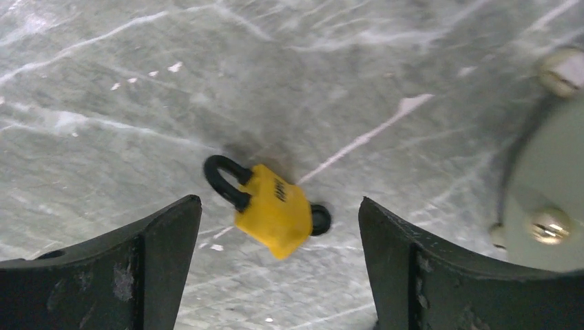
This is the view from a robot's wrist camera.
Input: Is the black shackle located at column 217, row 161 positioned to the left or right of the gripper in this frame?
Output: left
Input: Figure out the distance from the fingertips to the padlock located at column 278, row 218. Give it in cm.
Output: 0.9 centimeters
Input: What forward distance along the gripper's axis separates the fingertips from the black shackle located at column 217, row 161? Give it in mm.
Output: 22 millimeters
